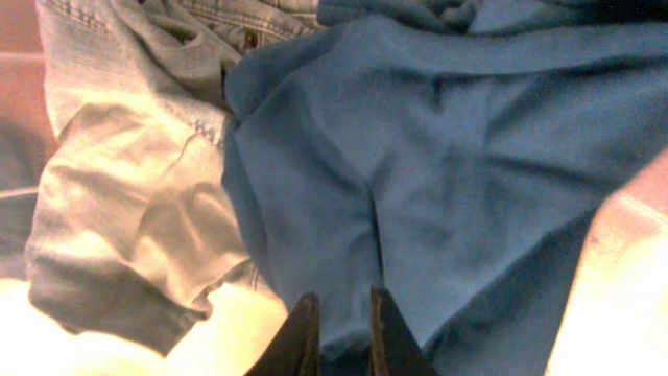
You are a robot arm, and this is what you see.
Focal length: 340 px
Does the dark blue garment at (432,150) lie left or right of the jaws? right
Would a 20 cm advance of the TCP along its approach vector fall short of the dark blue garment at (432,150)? Nope
